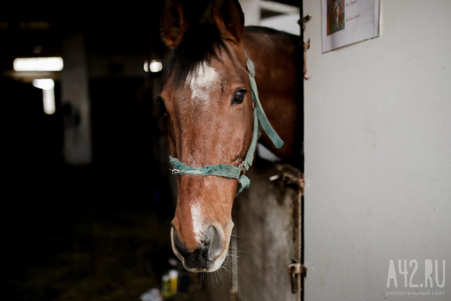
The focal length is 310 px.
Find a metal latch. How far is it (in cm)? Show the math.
Position in the image: (296, 276)
Endpoints: (295, 293), (297, 263)
Size in the image = √((297 - 295)² + (293 - 263)²) = 30 px
True size ≈ 9.0 cm
Distance from the camera = focal length · true size / size in the image = 310 · 9.0 / 30 = 93.0 cm
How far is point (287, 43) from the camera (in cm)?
108.2
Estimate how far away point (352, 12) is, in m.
0.665
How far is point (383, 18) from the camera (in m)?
0.606
